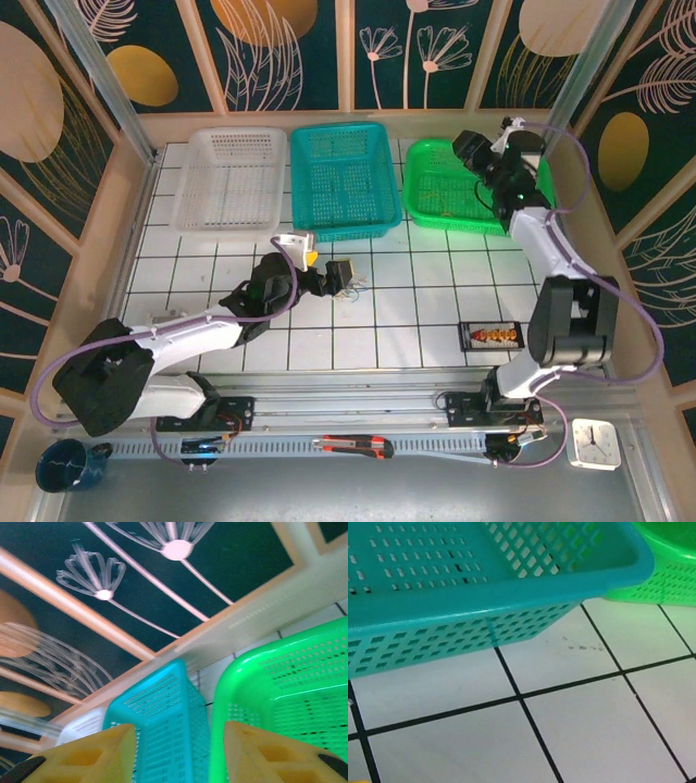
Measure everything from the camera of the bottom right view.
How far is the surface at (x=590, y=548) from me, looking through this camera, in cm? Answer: 29.0 cm
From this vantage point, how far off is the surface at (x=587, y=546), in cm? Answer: 29.1 cm
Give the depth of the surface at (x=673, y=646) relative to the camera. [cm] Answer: 39.4 cm
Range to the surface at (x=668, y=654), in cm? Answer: 38.2 cm
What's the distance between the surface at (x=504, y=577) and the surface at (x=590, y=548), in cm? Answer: 8.5 cm
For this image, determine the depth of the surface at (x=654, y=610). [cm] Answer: 41.6 cm
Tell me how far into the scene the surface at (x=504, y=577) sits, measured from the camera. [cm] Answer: 34.9 cm
